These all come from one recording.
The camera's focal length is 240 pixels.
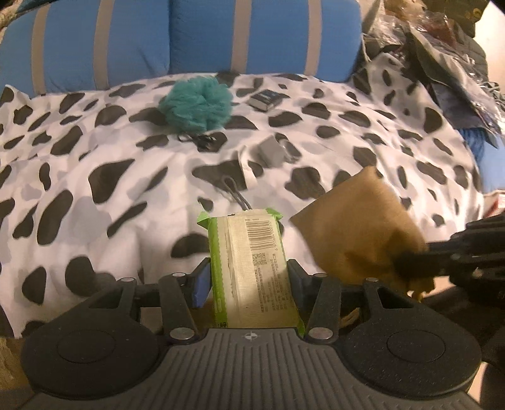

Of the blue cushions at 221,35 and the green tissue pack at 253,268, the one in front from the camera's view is the green tissue pack.
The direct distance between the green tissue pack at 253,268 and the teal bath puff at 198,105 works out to 11.9 inches.
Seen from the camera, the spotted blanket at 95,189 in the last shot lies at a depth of 11.3 inches.
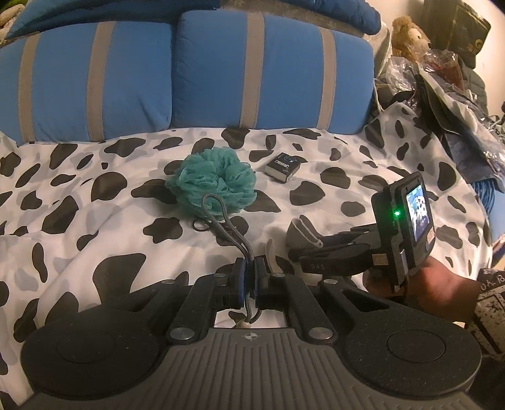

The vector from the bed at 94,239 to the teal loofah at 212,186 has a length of 7.5 inches.
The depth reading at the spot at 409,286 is 7.2 inches.
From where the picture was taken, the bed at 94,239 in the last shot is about 11.1 inches away.
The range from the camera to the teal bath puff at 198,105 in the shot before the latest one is 13.6 inches.
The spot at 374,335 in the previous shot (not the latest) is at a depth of 2.1 inches.
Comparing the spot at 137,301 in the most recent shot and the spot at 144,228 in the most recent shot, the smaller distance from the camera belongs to the spot at 137,301 in the most recent shot.
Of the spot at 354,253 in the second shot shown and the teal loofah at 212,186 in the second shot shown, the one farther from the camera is the teal loofah at 212,186 in the second shot shown.
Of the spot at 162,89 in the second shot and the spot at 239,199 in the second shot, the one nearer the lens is the spot at 239,199 in the second shot.
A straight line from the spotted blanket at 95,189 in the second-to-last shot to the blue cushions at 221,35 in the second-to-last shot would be 20.3 inches long.
